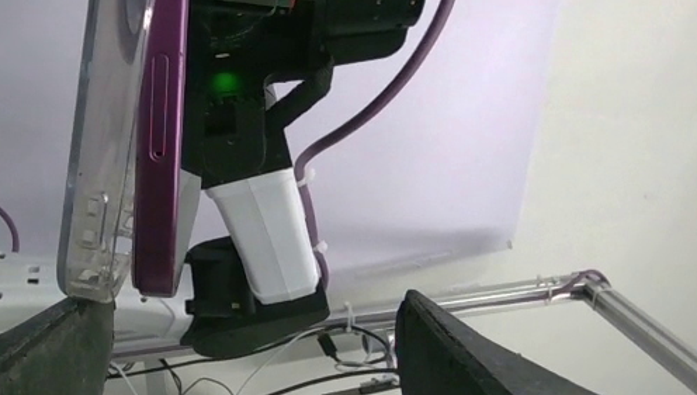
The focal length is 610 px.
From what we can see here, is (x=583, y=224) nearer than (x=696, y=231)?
Yes

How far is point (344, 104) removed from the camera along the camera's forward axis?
0.809 m

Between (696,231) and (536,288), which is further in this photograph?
(696,231)

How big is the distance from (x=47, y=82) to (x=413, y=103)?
466 mm

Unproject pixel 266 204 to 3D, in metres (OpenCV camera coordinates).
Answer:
(-0.054, 0.005, 0.387)

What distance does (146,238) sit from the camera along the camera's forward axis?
0.113m

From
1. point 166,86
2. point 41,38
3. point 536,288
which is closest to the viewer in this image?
point 166,86

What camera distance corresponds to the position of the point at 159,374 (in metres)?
0.820

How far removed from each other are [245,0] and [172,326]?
0.365m

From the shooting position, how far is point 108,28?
0.325 ft

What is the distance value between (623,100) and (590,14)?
0.527ft

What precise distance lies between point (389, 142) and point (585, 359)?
0.678 m

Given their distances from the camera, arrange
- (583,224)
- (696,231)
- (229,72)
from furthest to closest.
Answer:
1. (696,231)
2. (583,224)
3. (229,72)

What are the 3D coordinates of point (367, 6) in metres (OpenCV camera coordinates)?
(0.008, -0.085, 0.278)

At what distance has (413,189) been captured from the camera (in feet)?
2.988

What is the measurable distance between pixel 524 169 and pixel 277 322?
1.985 feet

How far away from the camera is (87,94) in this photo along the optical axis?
102 mm

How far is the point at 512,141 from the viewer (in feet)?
3.082

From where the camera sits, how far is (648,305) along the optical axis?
124.5 cm

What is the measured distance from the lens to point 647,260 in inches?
46.64

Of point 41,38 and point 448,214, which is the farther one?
point 448,214

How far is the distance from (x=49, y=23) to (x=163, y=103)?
627 mm

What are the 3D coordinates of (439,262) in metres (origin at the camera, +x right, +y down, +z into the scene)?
(0.142, 0.105, 0.998)
